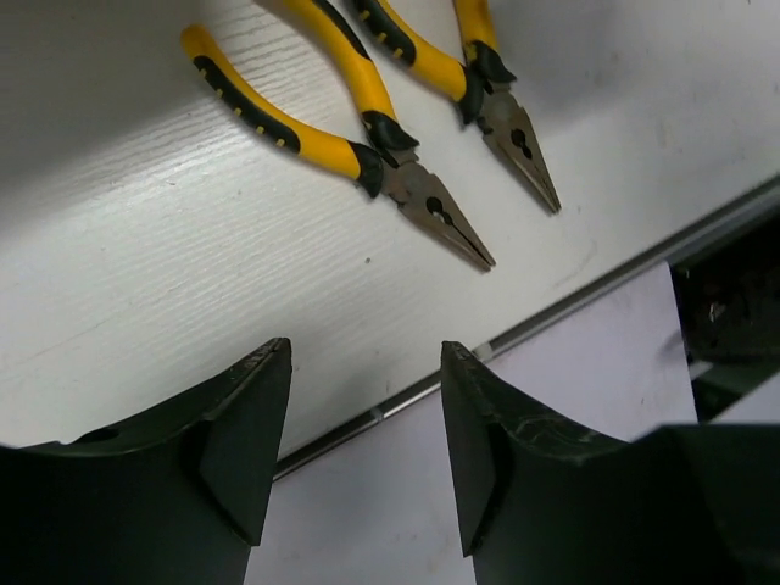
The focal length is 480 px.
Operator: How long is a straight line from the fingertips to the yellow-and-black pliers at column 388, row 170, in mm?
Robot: 95 mm
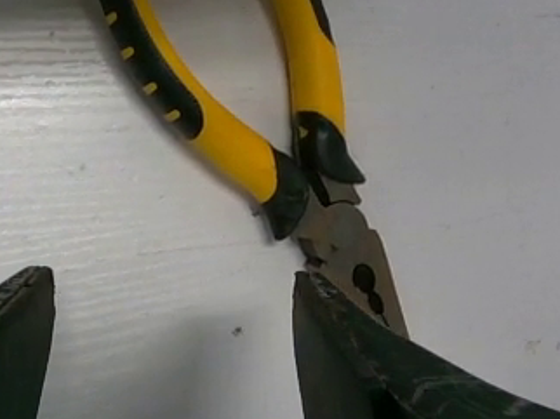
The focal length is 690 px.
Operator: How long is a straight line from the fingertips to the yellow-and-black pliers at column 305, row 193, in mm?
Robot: 58 mm
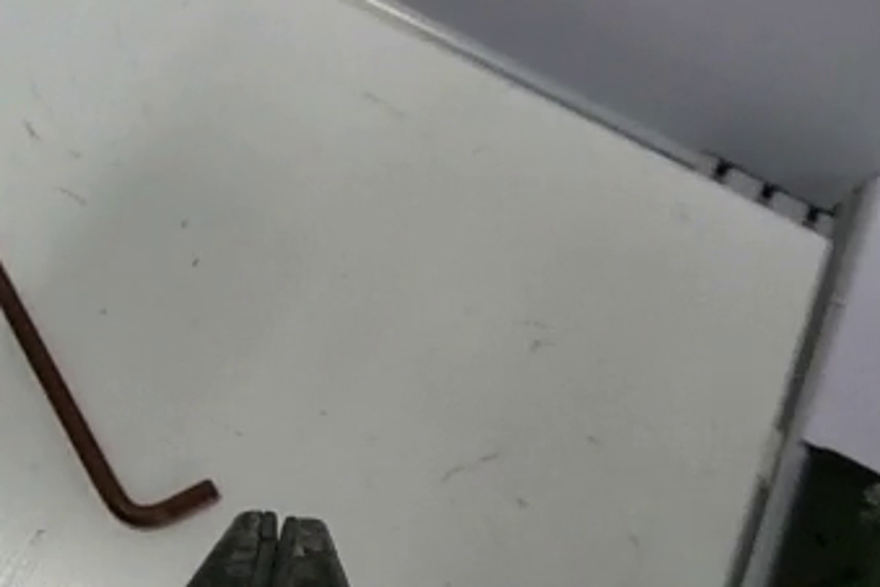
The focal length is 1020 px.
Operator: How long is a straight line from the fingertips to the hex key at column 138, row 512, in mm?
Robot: 310 mm
